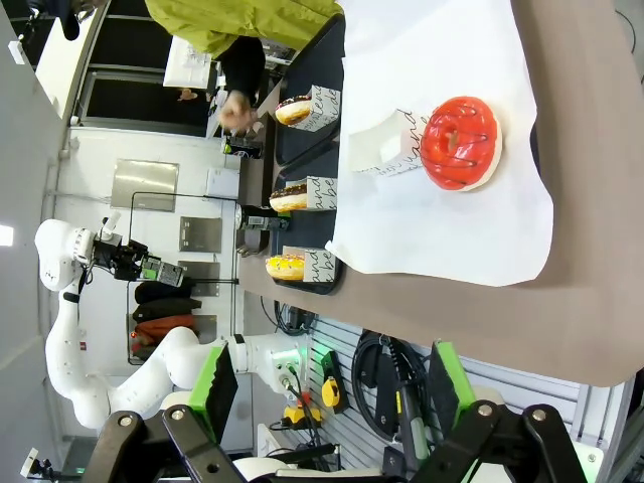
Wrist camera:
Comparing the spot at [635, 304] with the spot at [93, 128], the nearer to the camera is the spot at [635, 304].
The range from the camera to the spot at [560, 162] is 0.25 m.
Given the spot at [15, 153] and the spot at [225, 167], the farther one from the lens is the spot at [225, 167].
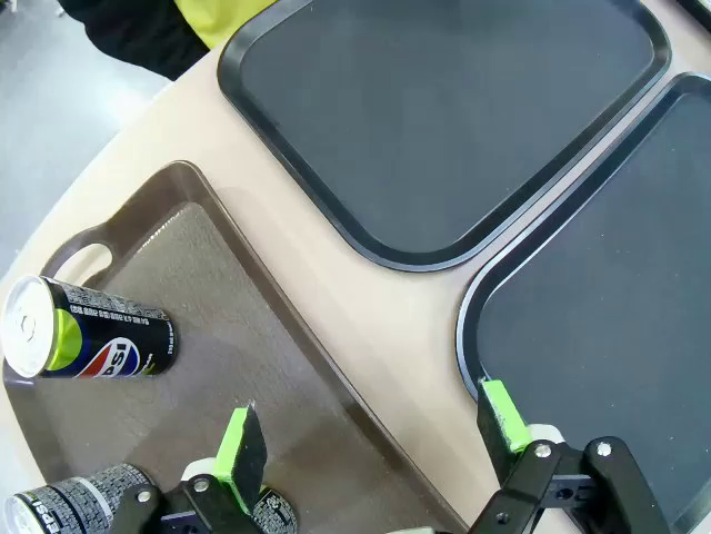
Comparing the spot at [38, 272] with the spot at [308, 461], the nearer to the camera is the spot at [308, 461].
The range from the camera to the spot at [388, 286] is 0.25 m.
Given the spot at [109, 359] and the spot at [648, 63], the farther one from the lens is the spot at [648, 63].
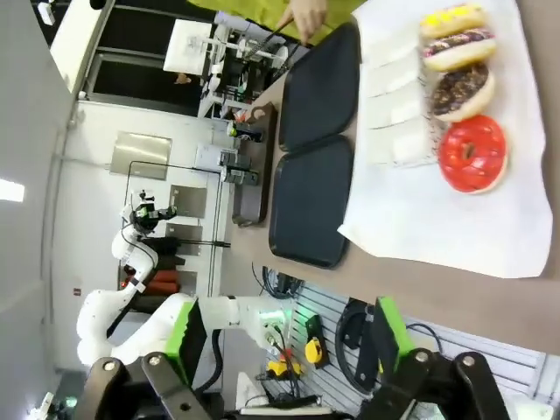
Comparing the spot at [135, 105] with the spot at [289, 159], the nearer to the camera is the spot at [289, 159].
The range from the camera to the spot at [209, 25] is 3.09 m.
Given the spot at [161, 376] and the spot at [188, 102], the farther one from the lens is the spot at [188, 102].
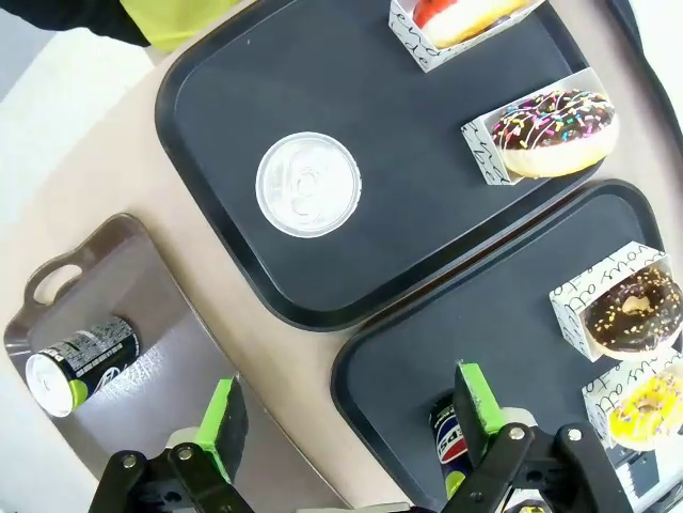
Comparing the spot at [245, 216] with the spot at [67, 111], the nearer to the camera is the spot at [245, 216].
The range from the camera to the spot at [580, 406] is 0.33 m.
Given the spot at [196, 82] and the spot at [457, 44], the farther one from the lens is the spot at [196, 82].
